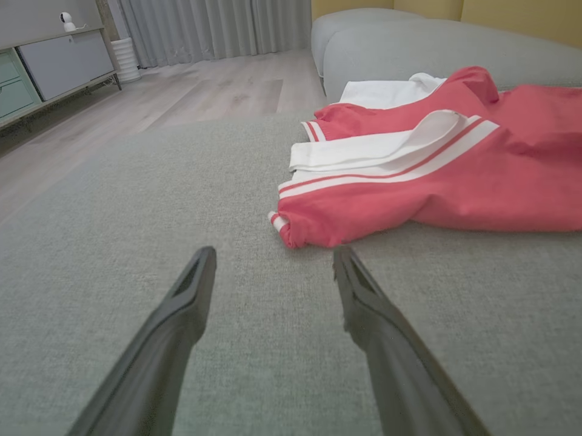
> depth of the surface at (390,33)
38.1 in
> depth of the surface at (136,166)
12.3 in
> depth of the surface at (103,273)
7.2 in
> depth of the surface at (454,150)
8.2 in
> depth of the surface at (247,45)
131.0 in
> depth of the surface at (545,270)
6.1 in
